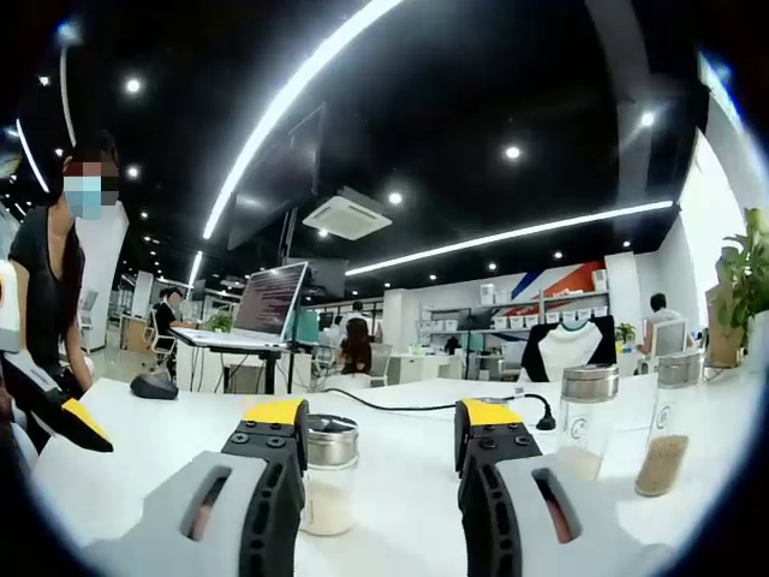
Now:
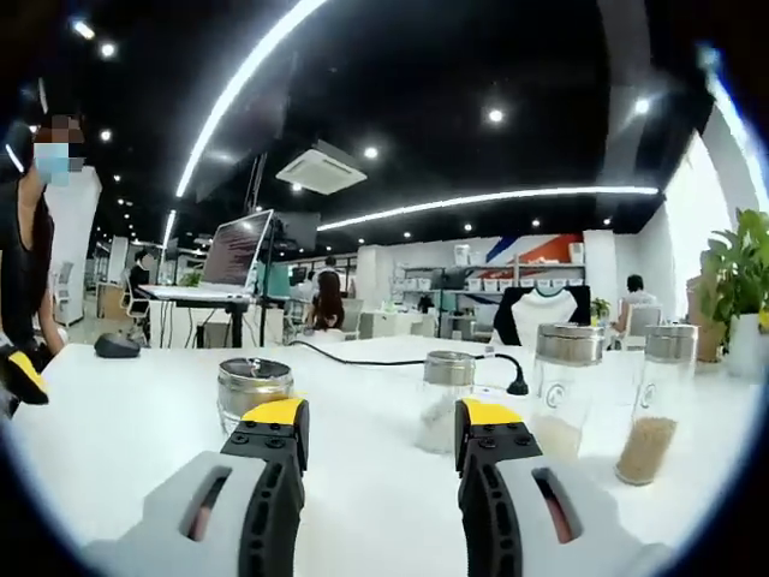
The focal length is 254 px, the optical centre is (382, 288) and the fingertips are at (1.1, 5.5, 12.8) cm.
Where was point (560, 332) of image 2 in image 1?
[581, 376]
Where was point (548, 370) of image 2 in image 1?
[572, 408]
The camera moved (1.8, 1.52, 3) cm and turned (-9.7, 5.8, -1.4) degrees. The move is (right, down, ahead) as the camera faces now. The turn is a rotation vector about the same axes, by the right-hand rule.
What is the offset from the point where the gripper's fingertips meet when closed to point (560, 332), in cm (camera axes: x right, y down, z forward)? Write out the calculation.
Match in image 1: (581, 376)
Lens distortion: too large to triangulate
Estimated depth: about 13.3 cm
Right of the camera: about 11.5 cm
Down from the camera: about 2.8 cm
Offset = (right, down, depth) - fingertips = (11.5, 2.8, 13.3) - (1.1, 5.5, 12.8) = (10.4, -2.7, 0.5) cm
Between the fingers? no
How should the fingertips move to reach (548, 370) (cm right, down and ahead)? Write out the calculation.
Match in image 1: (572, 408)
Lens distortion: too large to triangulate
Estimated depth: about 13.5 cm
Right of the camera: about 11.0 cm
Down from the camera: about 5.4 cm
Offset = (right, down, depth) - fingertips = (11.0, 5.4, 13.5) - (1.1, 5.5, 12.8) = (9.9, -0.1, 0.7) cm
Between the fingers? no
